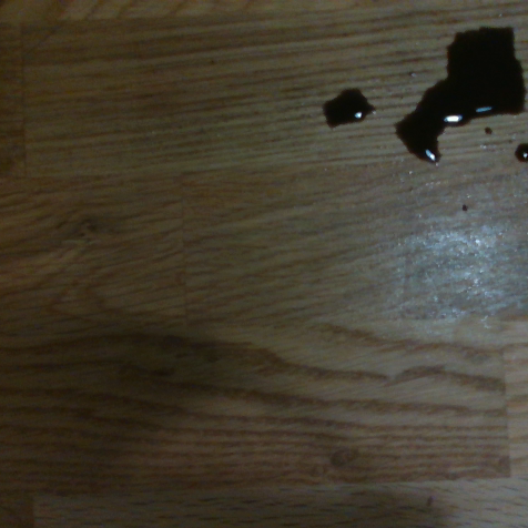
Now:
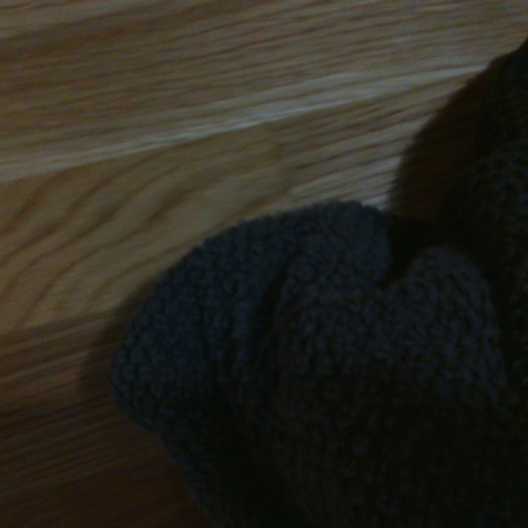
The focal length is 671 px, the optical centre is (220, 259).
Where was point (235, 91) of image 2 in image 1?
out of view
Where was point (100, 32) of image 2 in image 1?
out of view
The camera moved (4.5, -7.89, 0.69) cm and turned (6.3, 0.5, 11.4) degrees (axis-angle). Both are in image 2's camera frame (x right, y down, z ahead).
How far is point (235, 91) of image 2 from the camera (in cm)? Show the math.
In image 1: out of view, so can't triangulate
Depth ~ 21.8 cm
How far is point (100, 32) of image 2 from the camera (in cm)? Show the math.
In image 1: out of view, so can't triangulate
Depth ~ 22.0 cm
